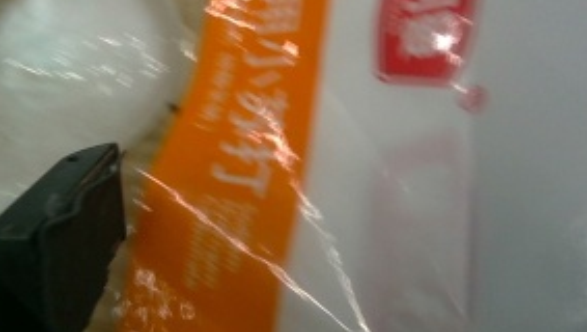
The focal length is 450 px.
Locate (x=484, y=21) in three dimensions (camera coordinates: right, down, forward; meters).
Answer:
(0.055, -0.042, 0.134)

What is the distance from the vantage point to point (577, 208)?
113 millimetres

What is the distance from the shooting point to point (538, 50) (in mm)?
128

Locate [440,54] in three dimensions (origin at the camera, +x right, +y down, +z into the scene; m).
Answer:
(0.043, -0.033, 0.135)

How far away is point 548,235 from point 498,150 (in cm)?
2.4

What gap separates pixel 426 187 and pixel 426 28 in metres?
0.055

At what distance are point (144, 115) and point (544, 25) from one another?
0.405ft

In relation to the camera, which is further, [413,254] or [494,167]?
[494,167]

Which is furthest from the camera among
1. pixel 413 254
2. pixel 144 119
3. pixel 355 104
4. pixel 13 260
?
pixel 144 119

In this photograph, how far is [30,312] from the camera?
0.062 metres

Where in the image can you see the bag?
(262,131)

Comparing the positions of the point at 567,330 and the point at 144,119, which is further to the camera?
the point at 144,119

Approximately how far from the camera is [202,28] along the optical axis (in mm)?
158

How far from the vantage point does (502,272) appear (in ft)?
0.378

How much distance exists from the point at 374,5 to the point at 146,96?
0.082 m

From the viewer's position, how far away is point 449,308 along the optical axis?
107mm

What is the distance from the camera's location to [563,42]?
126 millimetres

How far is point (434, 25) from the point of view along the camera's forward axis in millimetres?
138
